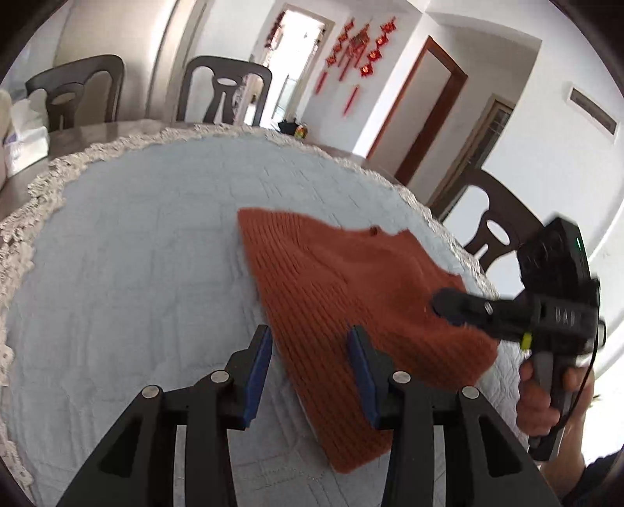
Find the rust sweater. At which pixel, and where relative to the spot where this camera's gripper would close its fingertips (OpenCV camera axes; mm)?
[351,296], offset (29, -15, 31)

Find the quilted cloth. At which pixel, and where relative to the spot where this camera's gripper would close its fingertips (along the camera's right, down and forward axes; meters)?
(136, 253), offset (-0.134, -0.046, 0.022)

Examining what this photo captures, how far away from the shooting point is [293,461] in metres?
0.10

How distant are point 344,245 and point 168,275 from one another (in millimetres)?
148

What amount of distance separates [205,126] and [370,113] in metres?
2.14

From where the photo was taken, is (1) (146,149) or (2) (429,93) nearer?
(1) (146,149)

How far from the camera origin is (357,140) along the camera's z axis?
216.7 cm

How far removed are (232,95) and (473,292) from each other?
3.605 feet

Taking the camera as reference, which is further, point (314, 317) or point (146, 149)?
point (146, 149)

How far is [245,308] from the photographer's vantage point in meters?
0.16

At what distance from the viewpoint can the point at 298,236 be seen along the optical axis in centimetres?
20.2

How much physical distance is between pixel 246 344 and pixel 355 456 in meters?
0.09

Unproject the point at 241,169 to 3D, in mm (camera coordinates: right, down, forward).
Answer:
(-91, -133, 300)

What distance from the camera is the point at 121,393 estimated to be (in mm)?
87

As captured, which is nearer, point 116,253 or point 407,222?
point 116,253

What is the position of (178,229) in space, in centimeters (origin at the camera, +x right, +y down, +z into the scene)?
(-11.3, -3.3, 18.6)

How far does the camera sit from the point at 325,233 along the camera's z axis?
21.8 centimetres

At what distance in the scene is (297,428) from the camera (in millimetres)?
115

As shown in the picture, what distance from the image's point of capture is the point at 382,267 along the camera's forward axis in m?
0.20
